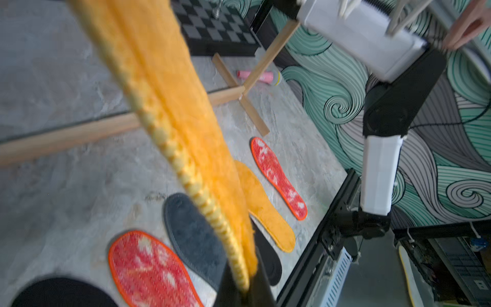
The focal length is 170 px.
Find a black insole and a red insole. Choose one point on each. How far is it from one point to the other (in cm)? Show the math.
Black insole: pixel (197, 244), depth ≈ 29.6 cm
Red insole: pixel (265, 157), depth ≈ 46.9 cm
Offset across the image ≈ 19.8 cm
Depth offset = 46.9 − 29.6 = 17.3 cm
Total distance = √(offset across the image² + depth offset²) = √(19.8² + 17.3²) = 26.3 cm
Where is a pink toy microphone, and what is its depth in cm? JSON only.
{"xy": [271, 78], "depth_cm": 60.4}
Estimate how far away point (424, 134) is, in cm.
55.8
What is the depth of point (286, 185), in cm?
46.6
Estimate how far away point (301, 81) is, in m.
0.748
